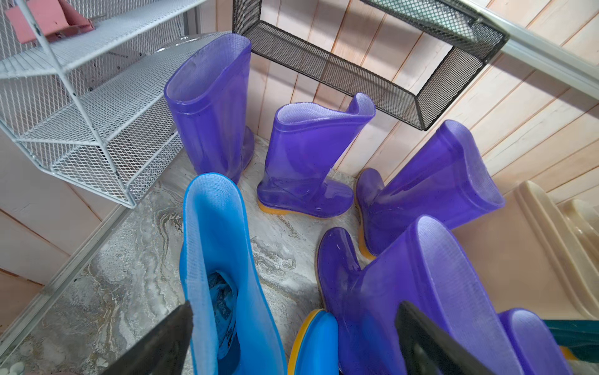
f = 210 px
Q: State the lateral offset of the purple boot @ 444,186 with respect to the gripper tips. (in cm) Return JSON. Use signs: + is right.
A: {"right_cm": 21.4}
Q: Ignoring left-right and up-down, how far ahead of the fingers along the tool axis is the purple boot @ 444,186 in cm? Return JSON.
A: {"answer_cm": 20.7}
